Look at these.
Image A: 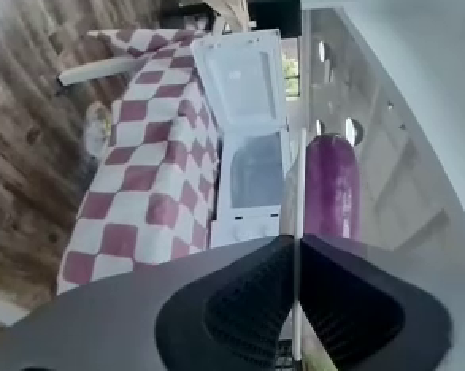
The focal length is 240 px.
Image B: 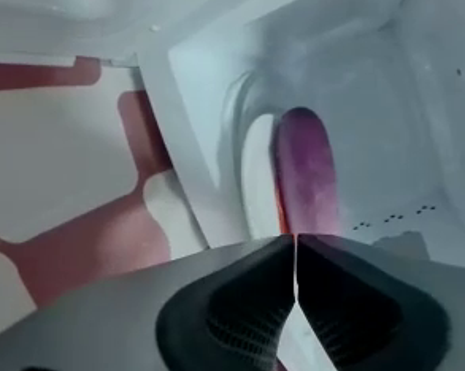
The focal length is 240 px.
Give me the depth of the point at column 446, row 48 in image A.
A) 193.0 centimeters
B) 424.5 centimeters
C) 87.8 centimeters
A)
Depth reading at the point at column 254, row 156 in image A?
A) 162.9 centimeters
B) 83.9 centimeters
B)
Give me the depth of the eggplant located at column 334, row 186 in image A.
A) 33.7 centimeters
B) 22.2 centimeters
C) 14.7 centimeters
C)
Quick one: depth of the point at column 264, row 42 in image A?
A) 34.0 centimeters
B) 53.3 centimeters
B)
